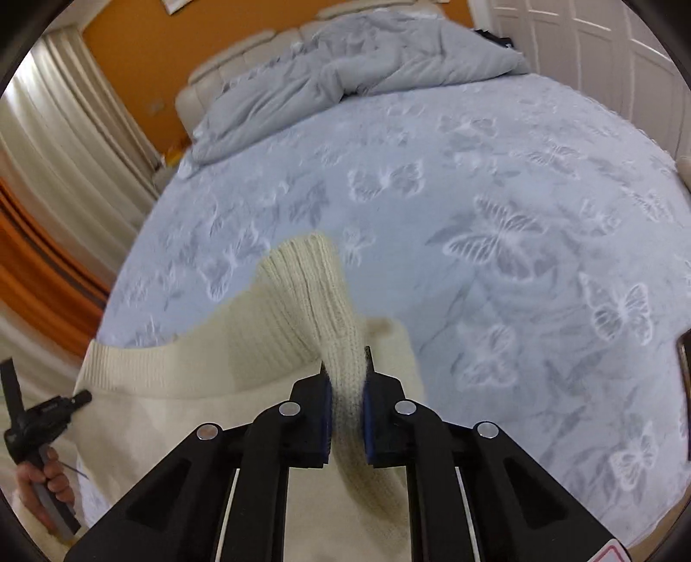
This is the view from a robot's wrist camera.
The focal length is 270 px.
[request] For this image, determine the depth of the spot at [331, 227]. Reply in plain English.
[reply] The estimated depth of the spot at [331, 227] from the camera is 38.3 centimeters.
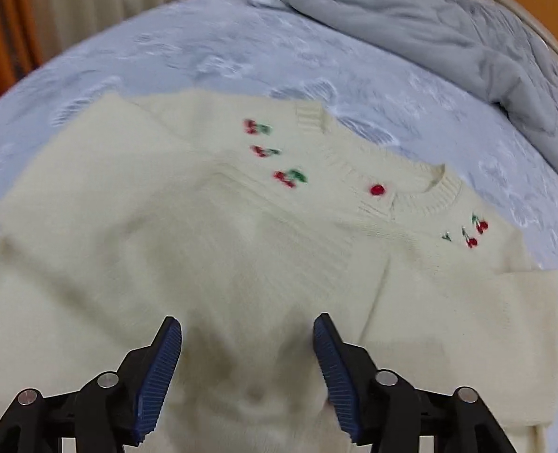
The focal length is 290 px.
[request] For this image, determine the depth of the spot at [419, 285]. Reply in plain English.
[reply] The estimated depth of the spot at [419, 285] from the camera is 18.9 centimeters.
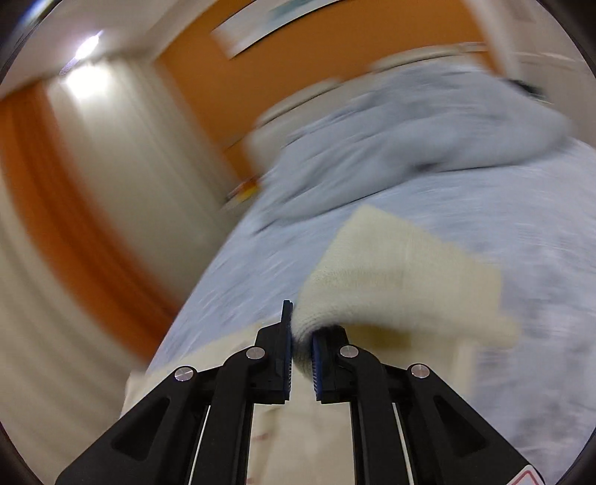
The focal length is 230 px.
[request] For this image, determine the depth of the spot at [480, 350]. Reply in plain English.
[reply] The estimated depth of the spot at [480, 350] from the camera is 20.9 centimeters.
